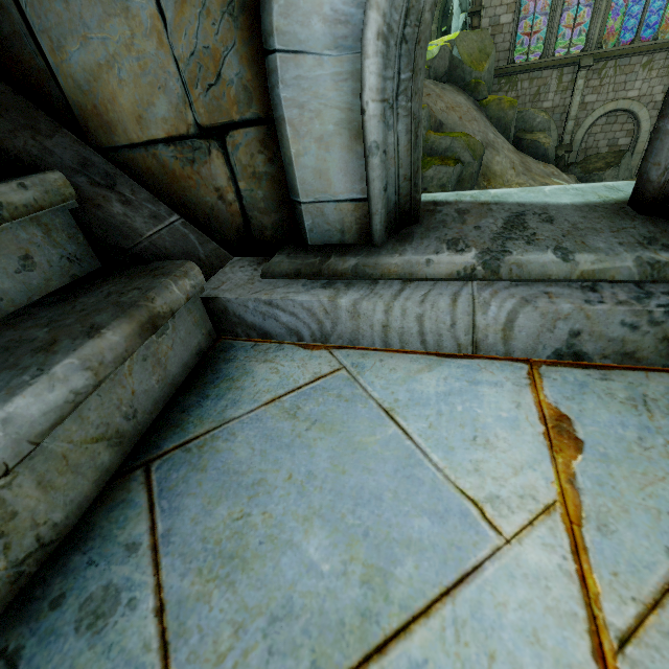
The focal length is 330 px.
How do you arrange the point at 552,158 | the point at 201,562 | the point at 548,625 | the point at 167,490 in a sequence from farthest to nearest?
the point at 552,158
the point at 167,490
the point at 201,562
the point at 548,625

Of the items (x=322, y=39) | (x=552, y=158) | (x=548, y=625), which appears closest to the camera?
(x=548, y=625)

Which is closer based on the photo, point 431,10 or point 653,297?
point 653,297

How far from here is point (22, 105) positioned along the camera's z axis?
1.03 m

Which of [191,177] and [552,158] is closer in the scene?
[191,177]

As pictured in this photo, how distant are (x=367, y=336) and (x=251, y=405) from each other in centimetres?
35

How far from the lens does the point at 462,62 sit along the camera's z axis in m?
18.6

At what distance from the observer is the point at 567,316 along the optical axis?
28.7 inches

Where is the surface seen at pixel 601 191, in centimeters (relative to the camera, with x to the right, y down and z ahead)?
(90, -48, 113)

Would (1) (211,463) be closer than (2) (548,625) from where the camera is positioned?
No

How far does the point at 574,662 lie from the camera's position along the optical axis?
407 mm

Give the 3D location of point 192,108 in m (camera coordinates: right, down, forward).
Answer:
(-0.42, -0.67, 0.99)

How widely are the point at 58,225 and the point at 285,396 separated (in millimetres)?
782

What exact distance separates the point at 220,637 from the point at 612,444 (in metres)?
0.72

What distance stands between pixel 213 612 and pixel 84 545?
29 centimetres

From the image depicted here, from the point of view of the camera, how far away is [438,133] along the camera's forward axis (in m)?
16.4

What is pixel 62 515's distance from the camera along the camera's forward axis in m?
0.61

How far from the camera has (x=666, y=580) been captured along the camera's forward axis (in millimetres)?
456

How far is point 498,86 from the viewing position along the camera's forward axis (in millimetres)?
21312

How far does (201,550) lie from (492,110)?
24160mm

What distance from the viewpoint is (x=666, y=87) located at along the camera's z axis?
19375 millimetres

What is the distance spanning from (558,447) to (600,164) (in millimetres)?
27076

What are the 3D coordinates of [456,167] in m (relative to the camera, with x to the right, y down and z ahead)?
(5.84, -8.00, 16.05)
